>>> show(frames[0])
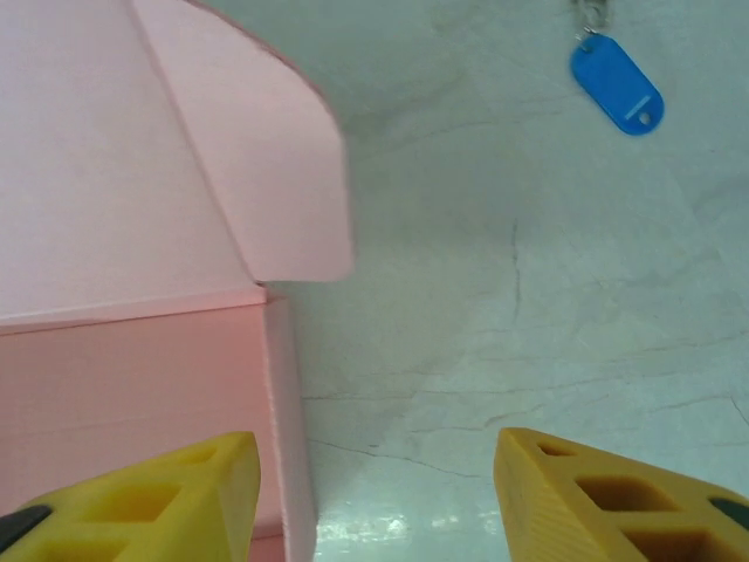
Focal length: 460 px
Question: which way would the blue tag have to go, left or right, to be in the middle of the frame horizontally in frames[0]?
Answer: left

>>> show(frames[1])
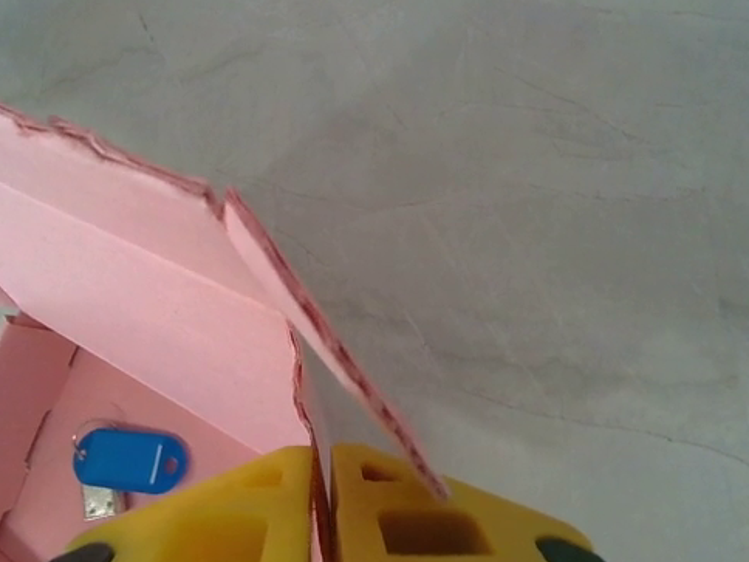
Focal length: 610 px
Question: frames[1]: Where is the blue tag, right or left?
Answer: left

